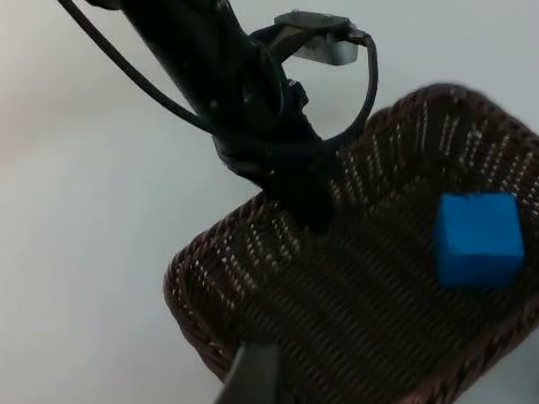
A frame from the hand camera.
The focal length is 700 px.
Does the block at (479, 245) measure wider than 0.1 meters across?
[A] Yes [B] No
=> B
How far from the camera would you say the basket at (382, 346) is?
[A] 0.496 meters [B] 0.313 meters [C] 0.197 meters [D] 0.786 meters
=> A
